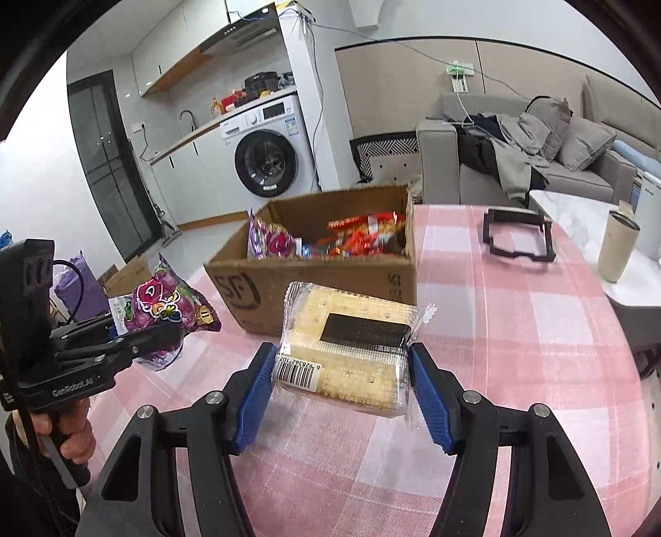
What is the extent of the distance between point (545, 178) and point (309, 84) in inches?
58.31

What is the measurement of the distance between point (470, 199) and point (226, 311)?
1.298 metres

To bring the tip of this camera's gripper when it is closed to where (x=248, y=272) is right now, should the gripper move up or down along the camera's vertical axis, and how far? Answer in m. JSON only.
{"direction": "up", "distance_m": 0.050}

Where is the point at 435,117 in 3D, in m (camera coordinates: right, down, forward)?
(0.691, -1.262, 1.503)

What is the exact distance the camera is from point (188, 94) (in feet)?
5.962

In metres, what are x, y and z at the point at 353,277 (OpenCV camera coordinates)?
(0.008, -0.007, 0.200)

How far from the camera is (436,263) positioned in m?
0.348

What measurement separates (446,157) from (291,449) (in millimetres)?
1327

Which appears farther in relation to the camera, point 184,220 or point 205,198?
point 184,220

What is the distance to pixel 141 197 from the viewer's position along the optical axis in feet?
6.565

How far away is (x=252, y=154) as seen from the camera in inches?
63.70

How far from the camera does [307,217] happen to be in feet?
1.201

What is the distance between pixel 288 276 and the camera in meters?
0.220

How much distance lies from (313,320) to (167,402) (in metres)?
0.268

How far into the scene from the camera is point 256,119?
1398 millimetres

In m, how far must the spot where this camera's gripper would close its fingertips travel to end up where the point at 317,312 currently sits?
0.027

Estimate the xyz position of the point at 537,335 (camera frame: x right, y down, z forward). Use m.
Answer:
(0.215, 0.055, 0.216)

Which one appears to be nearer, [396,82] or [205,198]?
[396,82]

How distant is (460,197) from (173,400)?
1.419m

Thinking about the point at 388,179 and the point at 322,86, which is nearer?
the point at 322,86

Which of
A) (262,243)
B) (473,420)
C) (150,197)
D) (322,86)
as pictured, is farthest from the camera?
(150,197)

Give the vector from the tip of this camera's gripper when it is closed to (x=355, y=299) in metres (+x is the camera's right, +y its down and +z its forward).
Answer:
(0.006, -0.029, 0.012)

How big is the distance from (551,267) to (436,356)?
24.7 centimetres

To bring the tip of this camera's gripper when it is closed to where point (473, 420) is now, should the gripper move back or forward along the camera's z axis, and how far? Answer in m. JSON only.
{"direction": "back", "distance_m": 0.067}

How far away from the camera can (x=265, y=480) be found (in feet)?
0.542

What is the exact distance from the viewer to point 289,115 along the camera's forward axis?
134.6 centimetres

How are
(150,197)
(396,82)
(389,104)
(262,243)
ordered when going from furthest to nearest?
(150,197) > (389,104) > (396,82) > (262,243)
